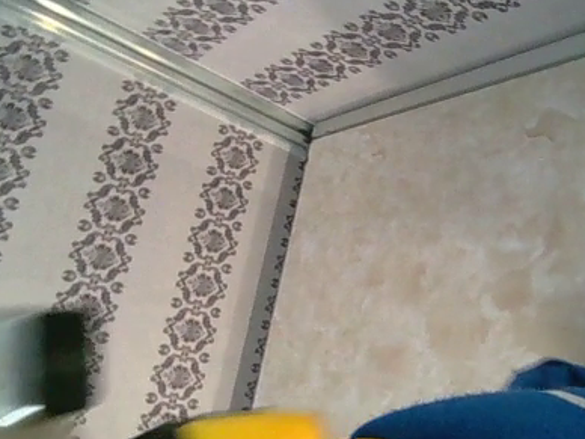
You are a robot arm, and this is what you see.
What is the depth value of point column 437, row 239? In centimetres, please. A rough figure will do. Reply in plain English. The depth is 55 centimeters.
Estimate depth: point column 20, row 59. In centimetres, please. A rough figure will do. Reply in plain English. Close to 68 centimeters.
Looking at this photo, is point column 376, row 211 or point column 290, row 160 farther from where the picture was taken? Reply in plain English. Point column 290, row 160.
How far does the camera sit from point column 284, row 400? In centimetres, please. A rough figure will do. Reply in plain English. Point column 284, row 400 sits about 67 centimeters away.
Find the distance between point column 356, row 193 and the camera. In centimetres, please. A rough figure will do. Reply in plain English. The camera is 68 centimeters from point column 356, row 193.
